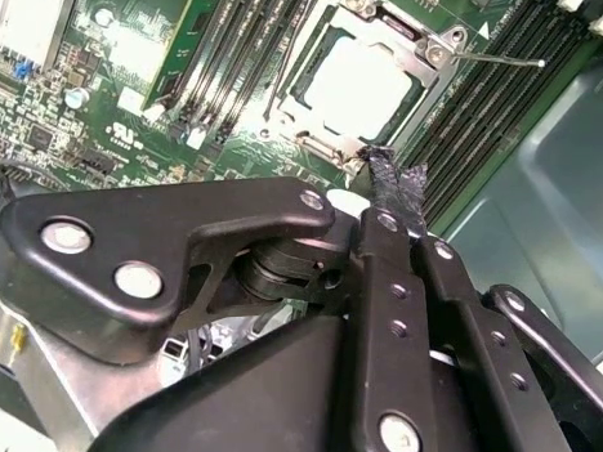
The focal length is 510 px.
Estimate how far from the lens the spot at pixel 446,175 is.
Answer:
around 27.7 cm
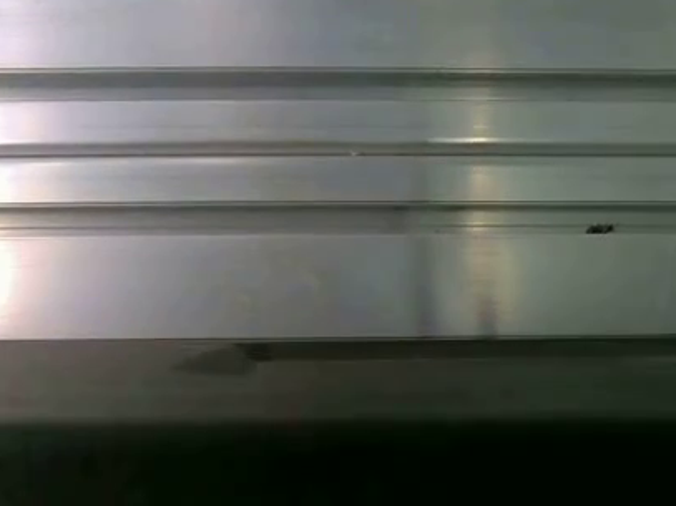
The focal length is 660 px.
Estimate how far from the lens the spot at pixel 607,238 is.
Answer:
around 22.3 cm
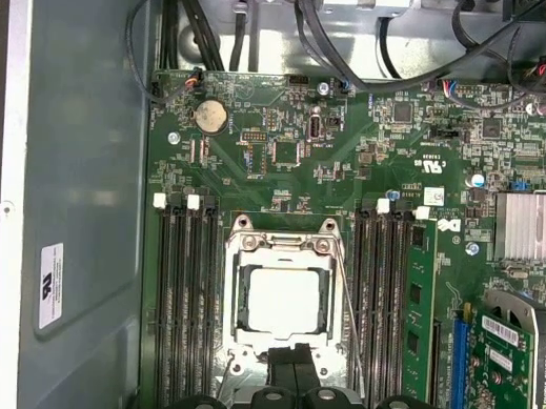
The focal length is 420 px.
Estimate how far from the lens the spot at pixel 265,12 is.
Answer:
around 28.0 cm
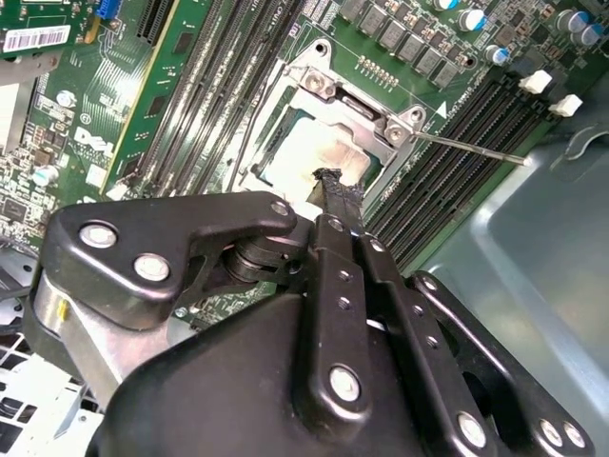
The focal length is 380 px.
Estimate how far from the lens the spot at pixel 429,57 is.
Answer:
around 16.6 cm
